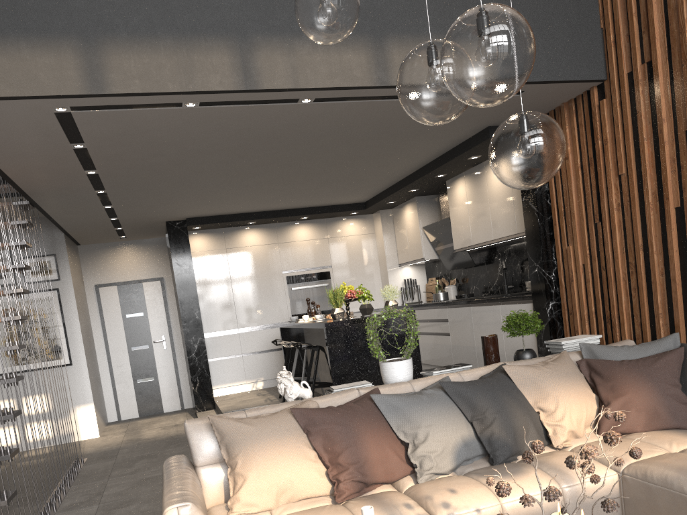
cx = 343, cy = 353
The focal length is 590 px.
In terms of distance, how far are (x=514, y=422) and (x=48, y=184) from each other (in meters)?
4.29

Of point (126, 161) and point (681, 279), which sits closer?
point (681, 279)

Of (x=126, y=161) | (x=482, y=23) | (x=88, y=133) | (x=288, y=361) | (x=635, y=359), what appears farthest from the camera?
(x=288, y=361)

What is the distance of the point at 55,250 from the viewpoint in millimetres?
7400

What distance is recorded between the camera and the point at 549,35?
407 centimetres

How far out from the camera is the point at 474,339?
6.41 meters

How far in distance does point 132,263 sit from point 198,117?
5411 millimetres

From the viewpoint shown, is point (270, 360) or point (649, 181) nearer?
point (649, 181)

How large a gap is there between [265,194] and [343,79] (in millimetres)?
3188

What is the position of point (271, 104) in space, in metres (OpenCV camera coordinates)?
(-0.47, -1.61, 3.81)

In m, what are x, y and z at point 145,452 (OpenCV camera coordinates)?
(-2.14, 1.07, 6.34)

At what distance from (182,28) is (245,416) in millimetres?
2254

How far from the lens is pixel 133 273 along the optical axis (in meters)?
8.81

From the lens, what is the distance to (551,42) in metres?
4.08

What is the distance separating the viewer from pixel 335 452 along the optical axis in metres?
2.91

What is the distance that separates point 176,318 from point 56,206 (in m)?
3.31

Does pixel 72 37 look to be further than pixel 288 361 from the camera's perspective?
No

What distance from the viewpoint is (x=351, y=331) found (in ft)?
17.7

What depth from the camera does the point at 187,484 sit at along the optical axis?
2631 mm

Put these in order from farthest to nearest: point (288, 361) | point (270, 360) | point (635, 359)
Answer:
point (270, 360) > point (288, 361) > point (635, 359)

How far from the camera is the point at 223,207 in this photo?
716cm

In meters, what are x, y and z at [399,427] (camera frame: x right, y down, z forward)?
(0.29, 0.39, 3.08)

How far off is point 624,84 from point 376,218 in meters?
4.78
